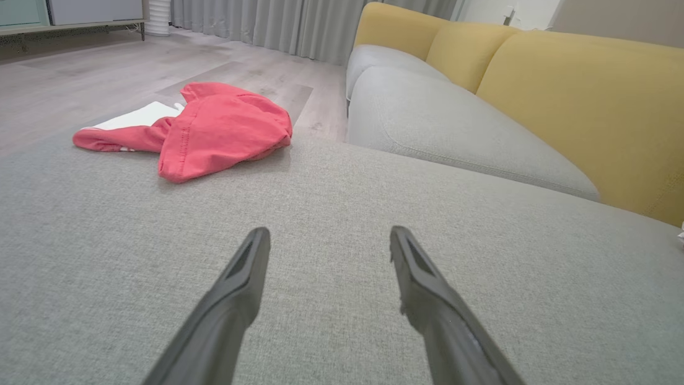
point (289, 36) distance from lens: 3.501m.
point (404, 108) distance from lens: 0.843m.
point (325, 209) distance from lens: 0.287m.
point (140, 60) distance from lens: 1.970m.
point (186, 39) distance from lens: 2.938m.
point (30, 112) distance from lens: 1.082m.
